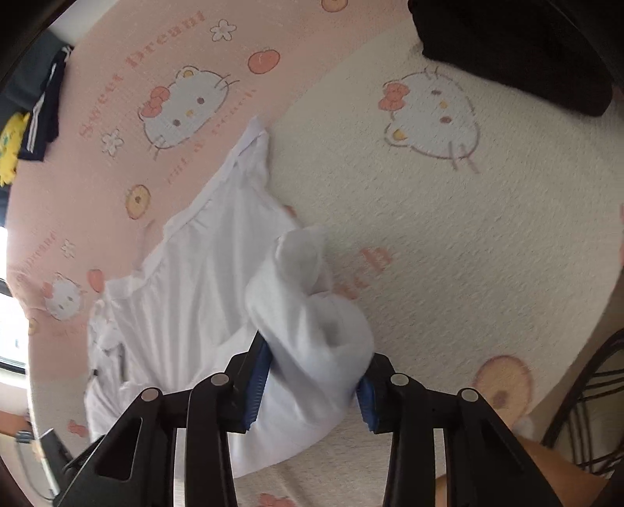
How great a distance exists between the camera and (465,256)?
15.5cm

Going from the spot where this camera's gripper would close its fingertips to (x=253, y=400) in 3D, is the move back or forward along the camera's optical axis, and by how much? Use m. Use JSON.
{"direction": "back", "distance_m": 0.054}

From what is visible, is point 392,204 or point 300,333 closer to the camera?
point 300,333

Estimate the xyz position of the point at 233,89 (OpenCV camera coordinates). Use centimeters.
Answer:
(-13.4, -30.7, 31.7)

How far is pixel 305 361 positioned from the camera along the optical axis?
8.8cm

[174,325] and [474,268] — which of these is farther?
[174,325]

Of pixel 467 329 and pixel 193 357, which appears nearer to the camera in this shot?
pixel 467 329

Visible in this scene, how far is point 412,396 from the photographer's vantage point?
0.06 metres

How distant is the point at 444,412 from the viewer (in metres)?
0.06

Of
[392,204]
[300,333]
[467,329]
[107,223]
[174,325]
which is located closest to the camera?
[300,333]

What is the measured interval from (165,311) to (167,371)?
7.8 centimetres

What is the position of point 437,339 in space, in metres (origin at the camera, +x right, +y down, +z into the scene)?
(0.092, 0.052, 0.151)

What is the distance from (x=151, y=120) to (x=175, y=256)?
277mm

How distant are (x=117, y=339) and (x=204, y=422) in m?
0.42

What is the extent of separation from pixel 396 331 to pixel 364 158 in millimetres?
162

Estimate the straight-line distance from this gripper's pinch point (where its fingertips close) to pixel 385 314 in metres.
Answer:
0.07

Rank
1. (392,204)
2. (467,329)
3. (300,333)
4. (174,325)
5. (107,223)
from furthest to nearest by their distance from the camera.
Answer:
1. (107,223)
2. (174,325)
3. (392,204)
4. (467,329)
5. (300,333)

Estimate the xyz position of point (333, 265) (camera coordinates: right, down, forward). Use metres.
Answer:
(0.019, -0.002, 0.204)

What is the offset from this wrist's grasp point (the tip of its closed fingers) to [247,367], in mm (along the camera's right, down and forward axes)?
(-24, 1, -48)

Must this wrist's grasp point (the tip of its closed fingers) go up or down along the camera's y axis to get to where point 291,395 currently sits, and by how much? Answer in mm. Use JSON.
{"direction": "down", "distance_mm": 23}

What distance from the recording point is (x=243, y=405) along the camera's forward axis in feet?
0.22

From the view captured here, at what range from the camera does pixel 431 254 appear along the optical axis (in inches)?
6.64

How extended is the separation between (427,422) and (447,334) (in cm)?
11.8

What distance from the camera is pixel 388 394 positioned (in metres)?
0.07

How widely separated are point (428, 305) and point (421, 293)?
0.033ft

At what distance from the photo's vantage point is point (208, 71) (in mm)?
291

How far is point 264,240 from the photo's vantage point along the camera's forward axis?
23.2 centimetres
